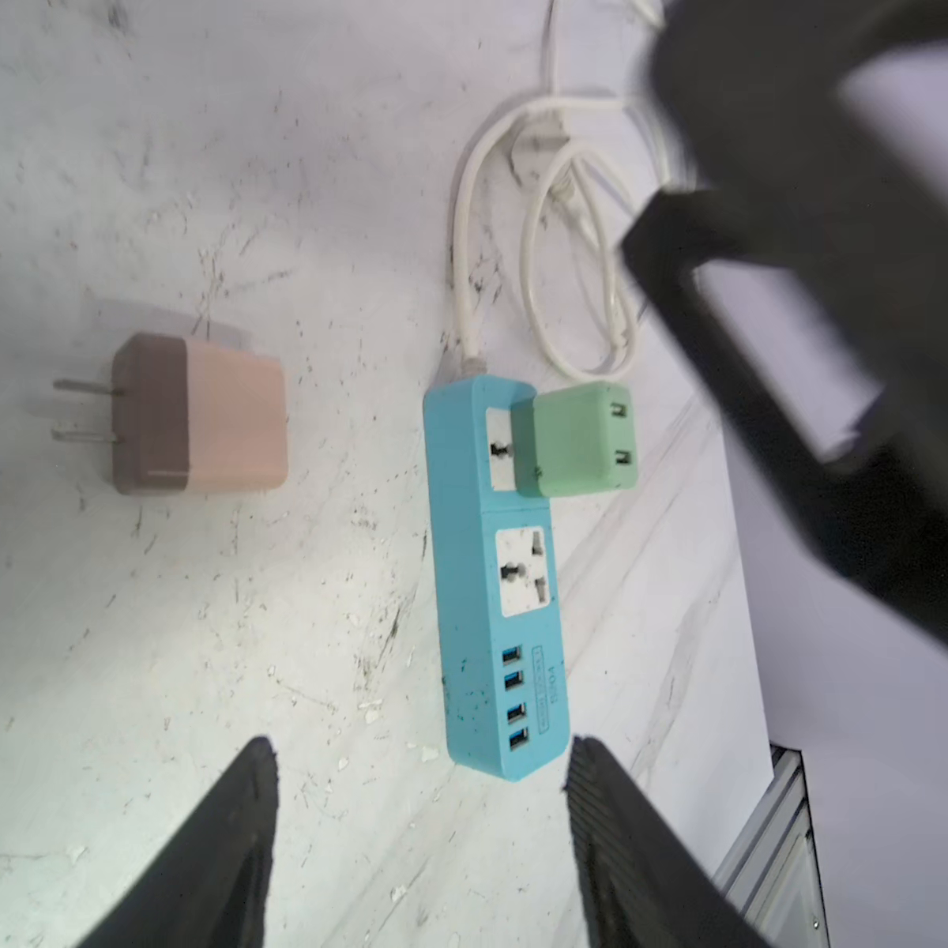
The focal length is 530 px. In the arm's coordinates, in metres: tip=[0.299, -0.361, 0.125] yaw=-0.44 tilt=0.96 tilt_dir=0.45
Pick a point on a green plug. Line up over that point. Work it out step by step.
Green plug: pixel (573, 426)
Going straight down, the gripper lands at: (205, 697)
Error right in the picture: about 0.113 m
Error up in the picture: about 0.091 m
Picture right, in the arm's axes = (cos(yaw), sin(yaw)) = (cos(-0.44), sin(-0.44)) = (0.905, -0.426)
Picture up, in the arm's axes = (-sin(yaw), cos(yaw)) = (0.426, 0.905)
Move = error right * picture right + error up * picture up = 0.113 * (0.905, -0.426) + 0.091 * (0.426, 0.905) = (0.141, 0.034) m
Target = tip + move = (0.299, -0.361) + (0.141, 0.034) = (0.440, -0.327) m
Distance to move = sqrt(0.141^2 + 0.034^2) = 0.145 m
Lined up before moving (within 0.02 m)? 0.145 >= 0.02, so no
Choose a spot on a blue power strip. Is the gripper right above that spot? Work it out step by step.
Blue power strip: pixel (494, 547)
Going straight down, the gripper lands at: (205, 697)
Error right in the picture: about 0.104 m
Error up in the picture: about 0.048 m
Picture right, in the arm's axes = (cos(yaw), sin(yaw)) = (cos(-0.44), sin(-0.44)) = (0.905, -0.426)
Picture up, in the arm's axes = (-sin(yaw), cos(yaw)) = (0.426, 0.905)
Move = error right * picture right + error up * picture up = 0.104 * (0.905, -0.426) + 0.048 * (0.426, 0.905) = (0.115, -0.001) m
Target = tip + move = (0.299, -0.361) + (0.115, -0.001) = (0.414, -0.362) m
Distance to move = sqrt(0.115^2 + (-0.001)^2) = 0.115 m
Lined up (within 0.02 m)? 0.115 >= 0.02, so no
